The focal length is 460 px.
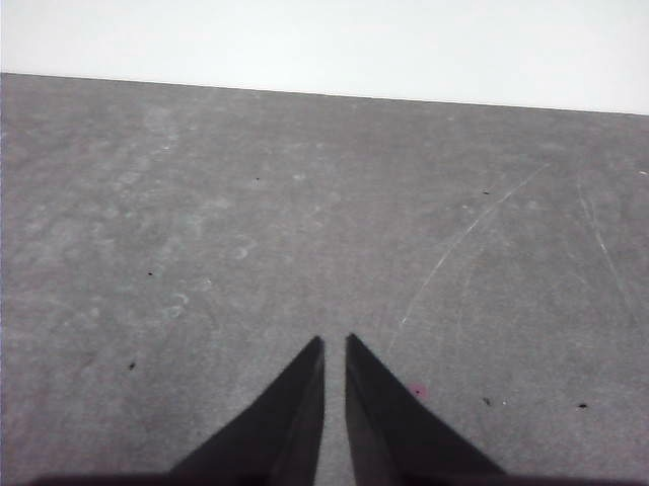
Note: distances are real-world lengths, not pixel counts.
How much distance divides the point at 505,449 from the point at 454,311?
0.099 meters

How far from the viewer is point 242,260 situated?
34.4cm

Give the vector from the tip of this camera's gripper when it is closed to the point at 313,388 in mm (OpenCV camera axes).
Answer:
(-5, 1, -27)

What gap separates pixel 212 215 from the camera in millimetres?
396

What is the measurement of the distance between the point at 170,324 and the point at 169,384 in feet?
0.152

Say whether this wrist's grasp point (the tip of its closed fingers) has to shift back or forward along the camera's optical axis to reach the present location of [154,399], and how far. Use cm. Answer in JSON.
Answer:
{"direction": "forward", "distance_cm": 11.8}

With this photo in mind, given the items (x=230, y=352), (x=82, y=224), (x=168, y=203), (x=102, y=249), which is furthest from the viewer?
(x=168, y=203)

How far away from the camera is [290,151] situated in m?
0.518

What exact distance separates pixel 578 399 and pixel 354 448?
0.674 feet

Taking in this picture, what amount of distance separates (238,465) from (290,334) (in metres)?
0.219

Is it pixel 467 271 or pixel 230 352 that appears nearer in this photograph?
pixel 230 352

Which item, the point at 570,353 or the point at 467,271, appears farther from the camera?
the point at 467,271

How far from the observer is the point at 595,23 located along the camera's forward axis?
620 mm

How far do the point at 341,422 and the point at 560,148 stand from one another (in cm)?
48.3

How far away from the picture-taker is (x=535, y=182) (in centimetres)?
48.6

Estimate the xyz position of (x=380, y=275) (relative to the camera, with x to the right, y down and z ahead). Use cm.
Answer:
(3.6, 2.6, 33.9)

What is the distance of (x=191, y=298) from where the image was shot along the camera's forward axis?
307mm

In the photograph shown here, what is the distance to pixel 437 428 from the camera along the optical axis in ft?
0.254

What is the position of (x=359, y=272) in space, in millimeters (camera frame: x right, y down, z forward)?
(20, 23, 341)

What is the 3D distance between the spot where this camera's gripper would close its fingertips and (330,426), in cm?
12.9

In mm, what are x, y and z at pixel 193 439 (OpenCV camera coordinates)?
(-68, 97, 223)

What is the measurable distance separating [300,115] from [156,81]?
9.75 inches

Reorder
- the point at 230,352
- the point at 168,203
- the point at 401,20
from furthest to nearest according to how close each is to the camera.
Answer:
the point at 401,20
the point at 168,203
the point at 230,352

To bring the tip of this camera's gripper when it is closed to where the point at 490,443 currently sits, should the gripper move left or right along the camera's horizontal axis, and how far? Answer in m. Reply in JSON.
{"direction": "right", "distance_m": 0.078}

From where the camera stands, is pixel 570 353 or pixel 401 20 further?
pixel 401 20

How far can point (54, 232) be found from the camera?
0.359 meters

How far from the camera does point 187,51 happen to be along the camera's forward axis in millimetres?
670
